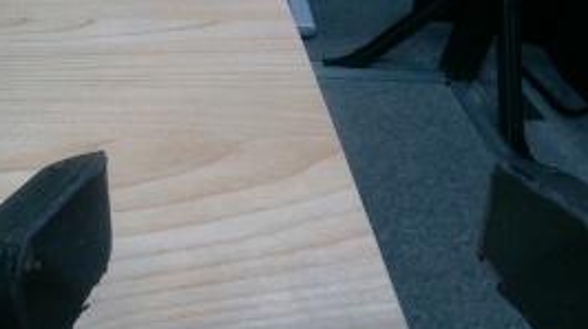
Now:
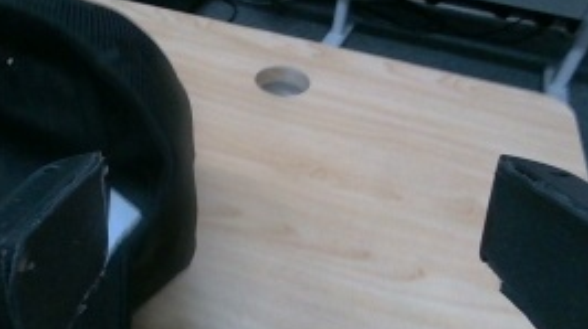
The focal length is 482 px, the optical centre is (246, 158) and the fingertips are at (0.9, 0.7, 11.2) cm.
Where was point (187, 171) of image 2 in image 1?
out of view
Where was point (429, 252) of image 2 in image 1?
[100, 6]
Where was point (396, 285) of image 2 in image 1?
[61, 36]
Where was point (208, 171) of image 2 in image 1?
out of view
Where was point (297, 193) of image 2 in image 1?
out of view
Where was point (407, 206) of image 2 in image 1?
out of view
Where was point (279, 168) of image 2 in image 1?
out of view
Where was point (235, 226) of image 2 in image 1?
out of view
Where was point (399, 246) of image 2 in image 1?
[63, 7]
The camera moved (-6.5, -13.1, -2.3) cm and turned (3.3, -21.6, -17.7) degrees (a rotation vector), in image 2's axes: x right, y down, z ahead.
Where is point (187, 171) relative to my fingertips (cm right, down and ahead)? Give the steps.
In image 1: out of view, so can't triangulate
Depth ≈ 23.5 cm
Right of the camera = (x - centre x) × depth / focal length = (187 - 246) × 23.5 / 482 = -2.9 cm
Down from the camera = (y - centre y) × depth / focal length = (171 - 158) × 23.5 / 482 = 0.6 cm
Offset = (right, down, depth) - fingertips = (-2.9, 0.6, 23.5) - (0.9, 0.7, 11.2) = (-3.8, -0.1, 12.3) cm
Would the fingertips close on that exact spot? no
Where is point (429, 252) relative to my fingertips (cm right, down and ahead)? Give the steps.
In image 1: (100, 6)
Lens distortion: small
Without the rotation = (100, 6) rotated by (-3.3, 21.6, 17.7) degrees = (331, 31)
Disparity in y = 31 - 252 = -221 px
Pixels from centre = 31 - 158 = -127 px
Depth = (focal length × move down - pixels from centre × move ahead) / disparity = (482 × (-13.1) - (-127) × (-2.3)) / (-221) = (-6314.2 - 292.1) / (-221) = -6606.3 / (-221) = 29.9 cm
Right of the camera = (x - centre x) × depth / focal length = (429 - 246) × 29.9 / 482 = 11.4 cm
Down from the camera = (y - centre y) × depth / focal length = (252 - 158) × 29.9 / 482 = 5.8 cm
Offset = (right, down, depth) - fingertips = (11.4, 5.8, 29.9) - (0.9, 0.7, 11.2) = (10.5, 5.1, 18.7) cm
Would the fingertips close on that exact spot? no
